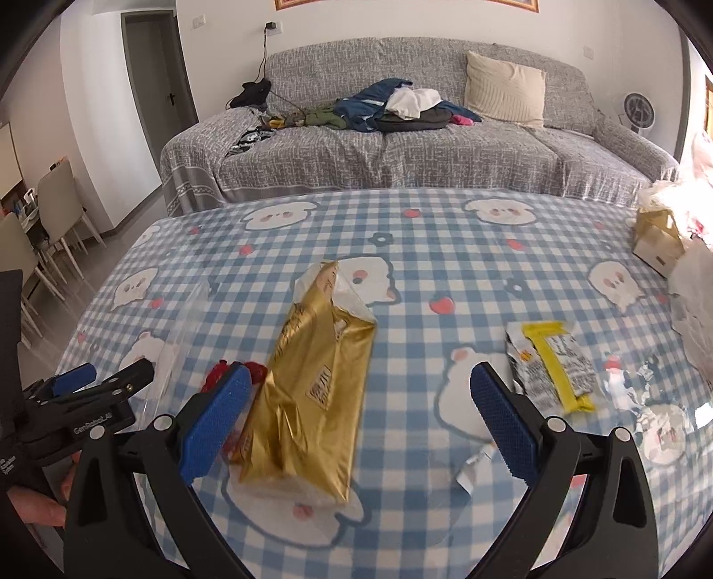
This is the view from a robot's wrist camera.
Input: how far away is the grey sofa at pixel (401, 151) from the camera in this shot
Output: 80.0 centimeters.
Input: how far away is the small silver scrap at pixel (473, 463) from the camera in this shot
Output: 14.8 centimeters.
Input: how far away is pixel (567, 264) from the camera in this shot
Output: 26.8 centimeters.
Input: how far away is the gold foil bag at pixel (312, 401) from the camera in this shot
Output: 16.3 centimeters.
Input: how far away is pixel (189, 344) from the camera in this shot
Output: 23.9 centimeters.
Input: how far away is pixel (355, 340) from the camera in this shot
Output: 21.7 centimeters.
